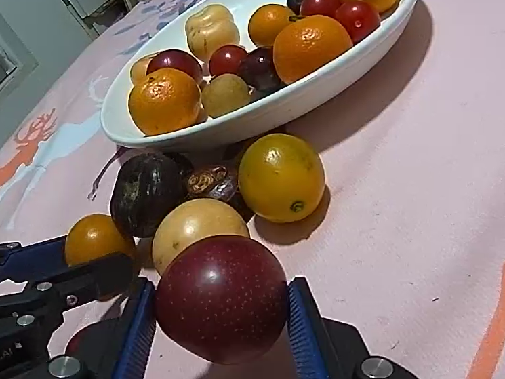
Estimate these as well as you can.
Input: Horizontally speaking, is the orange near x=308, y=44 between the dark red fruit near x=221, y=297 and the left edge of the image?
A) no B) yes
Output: A) no
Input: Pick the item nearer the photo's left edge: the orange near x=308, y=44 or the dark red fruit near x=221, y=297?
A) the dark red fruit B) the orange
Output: A) the dark red fruit
